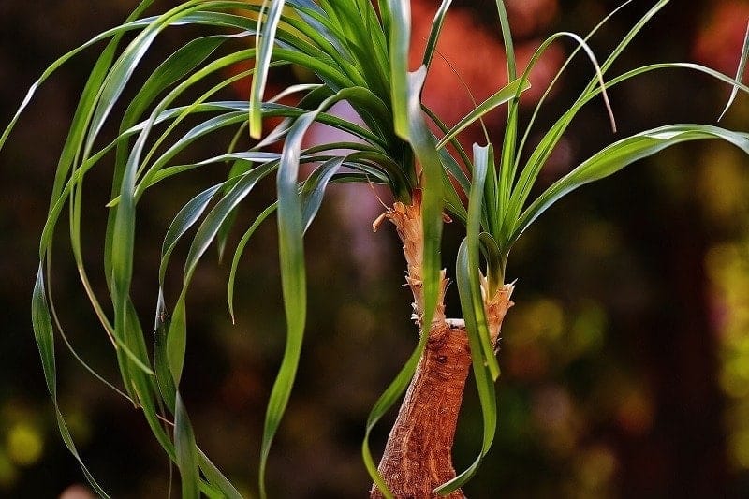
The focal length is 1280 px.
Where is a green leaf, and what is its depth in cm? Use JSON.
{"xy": [427, 193], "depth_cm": 84.0}
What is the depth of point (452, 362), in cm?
105.0
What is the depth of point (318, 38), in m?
1.01
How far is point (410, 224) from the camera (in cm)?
104.9
